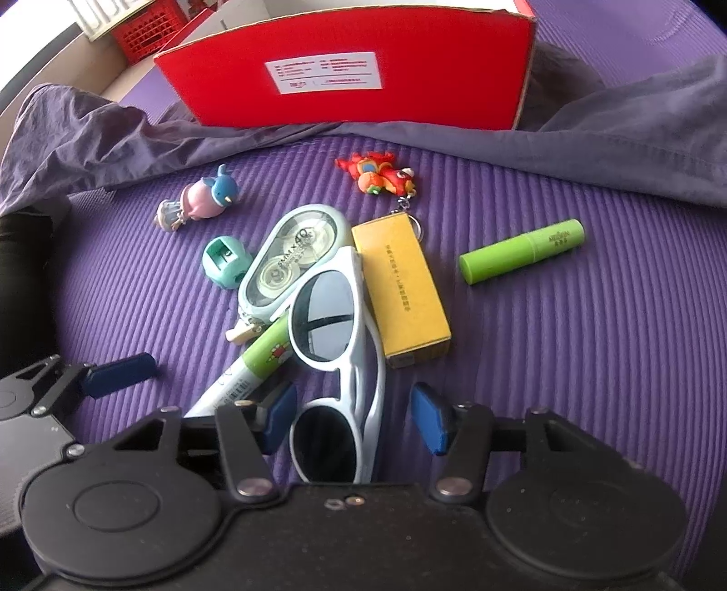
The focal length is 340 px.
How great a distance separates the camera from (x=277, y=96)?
0.720 feet

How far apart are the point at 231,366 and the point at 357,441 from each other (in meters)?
0.084

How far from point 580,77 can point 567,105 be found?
85 mm

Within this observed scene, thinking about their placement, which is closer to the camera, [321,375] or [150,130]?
[321,375]

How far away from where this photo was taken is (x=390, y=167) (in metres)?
0.210

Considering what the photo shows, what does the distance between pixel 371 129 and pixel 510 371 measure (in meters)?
0.194

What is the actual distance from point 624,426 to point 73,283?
46.0 cm

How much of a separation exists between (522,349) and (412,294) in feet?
0.222

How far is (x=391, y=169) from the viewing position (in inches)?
8.31

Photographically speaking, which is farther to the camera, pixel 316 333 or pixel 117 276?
pixel 117 276

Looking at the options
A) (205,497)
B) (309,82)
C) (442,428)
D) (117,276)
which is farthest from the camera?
(117,276)

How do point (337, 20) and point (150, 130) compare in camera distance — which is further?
point (150, 130)

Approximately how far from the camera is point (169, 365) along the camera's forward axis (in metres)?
0.196

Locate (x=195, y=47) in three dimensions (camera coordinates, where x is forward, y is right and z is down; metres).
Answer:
(0.168, -0.116, -0.188)

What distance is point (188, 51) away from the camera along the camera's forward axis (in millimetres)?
172

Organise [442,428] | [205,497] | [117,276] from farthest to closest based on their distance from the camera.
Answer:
[117,276] → [442,428] → [205,497]

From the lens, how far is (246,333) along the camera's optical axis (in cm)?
18.2

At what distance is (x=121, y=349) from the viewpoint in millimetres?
210

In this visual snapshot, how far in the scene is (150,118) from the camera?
350mm

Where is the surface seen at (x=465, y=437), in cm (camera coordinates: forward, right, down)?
(7.5, 2.6, 3.1)

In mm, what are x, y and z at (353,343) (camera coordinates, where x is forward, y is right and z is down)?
(139, -2, 14)

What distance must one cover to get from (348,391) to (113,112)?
34.8cm

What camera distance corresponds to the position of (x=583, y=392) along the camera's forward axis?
145 millimetres
